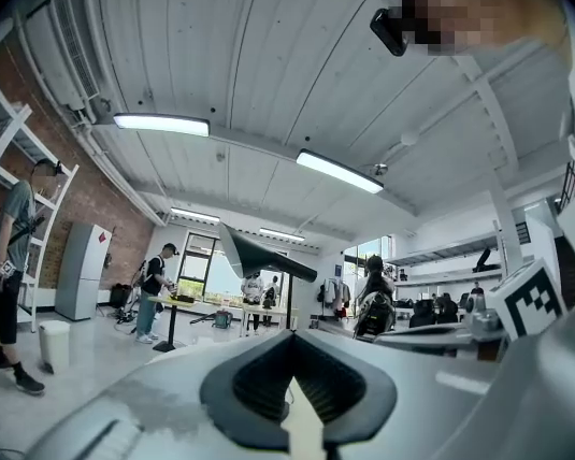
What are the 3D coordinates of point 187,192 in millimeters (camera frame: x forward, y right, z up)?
(2891, -1960, 763)

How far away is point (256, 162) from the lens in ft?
6.823

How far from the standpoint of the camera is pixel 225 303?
4074mm

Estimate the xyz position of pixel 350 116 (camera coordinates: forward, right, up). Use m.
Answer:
(1.327, 0.589, 1.077)

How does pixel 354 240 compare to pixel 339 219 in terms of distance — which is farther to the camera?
pixel 354 240

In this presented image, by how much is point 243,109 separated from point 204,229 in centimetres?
373.1

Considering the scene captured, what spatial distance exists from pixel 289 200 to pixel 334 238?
158.6 centimetres

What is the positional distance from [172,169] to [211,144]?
993mm

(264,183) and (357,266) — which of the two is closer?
(264,183)

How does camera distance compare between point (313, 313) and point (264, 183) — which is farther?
point (313, 313)

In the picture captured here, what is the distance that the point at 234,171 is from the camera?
2268mm

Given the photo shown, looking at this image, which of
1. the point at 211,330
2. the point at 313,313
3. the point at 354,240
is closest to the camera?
the point at 211,330

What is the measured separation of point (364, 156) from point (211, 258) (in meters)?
4.365

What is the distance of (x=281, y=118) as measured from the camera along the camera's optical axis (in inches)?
57.54

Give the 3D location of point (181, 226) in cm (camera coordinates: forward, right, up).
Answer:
(410.3, -299.5, 15.4)

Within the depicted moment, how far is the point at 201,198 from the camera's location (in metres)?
2.959

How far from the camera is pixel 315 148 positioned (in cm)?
175.4

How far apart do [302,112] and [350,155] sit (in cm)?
74.2

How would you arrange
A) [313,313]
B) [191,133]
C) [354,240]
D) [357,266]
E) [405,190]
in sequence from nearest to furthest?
[191,133] → [405,190] → [354,240] → [313,313] → [357,266]

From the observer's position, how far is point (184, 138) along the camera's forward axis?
1699mm

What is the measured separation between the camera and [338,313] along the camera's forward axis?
4.530 metres

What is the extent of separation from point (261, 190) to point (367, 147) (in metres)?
1.685

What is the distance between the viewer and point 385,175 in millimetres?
1917
